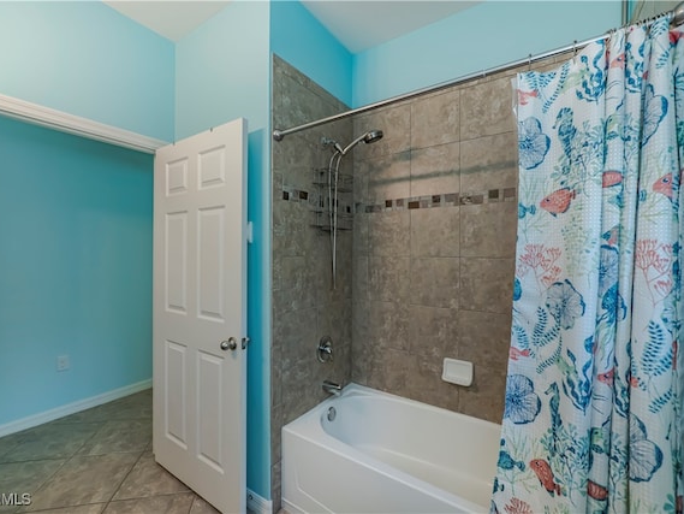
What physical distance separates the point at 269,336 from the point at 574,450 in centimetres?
124

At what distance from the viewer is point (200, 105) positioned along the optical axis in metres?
1.93

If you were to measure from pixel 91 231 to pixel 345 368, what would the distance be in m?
2.47

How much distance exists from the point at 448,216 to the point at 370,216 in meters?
0.51

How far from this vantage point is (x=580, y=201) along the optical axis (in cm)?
89

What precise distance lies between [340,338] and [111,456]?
1684mm

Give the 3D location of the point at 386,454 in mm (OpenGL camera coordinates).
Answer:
(270, -1210, -1954)

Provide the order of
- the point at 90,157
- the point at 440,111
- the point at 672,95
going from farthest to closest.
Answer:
1. the point at 90,157
2. the point at 440,111
3. the point at 672,95

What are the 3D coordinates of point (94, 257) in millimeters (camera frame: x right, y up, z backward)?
(-2184, 0, -2729)

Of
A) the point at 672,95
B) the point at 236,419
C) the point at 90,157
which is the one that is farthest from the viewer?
the point at 90,157

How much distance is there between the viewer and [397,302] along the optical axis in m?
2.04

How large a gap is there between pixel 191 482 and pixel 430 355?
153cm

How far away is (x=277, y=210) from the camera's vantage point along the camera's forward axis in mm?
1615

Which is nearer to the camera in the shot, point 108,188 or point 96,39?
point 96,39

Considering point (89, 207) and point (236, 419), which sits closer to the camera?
point (236, 419)

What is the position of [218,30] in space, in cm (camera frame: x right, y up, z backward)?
(-72, 131, -182)

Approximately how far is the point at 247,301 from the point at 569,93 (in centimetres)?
148

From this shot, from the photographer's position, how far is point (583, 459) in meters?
0.86

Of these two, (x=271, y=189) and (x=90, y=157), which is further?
(x=90, y=157)

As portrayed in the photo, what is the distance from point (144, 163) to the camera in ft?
9.86

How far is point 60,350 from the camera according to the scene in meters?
2.53

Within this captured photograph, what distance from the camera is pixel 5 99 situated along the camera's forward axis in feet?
4.67

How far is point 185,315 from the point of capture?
1747mm
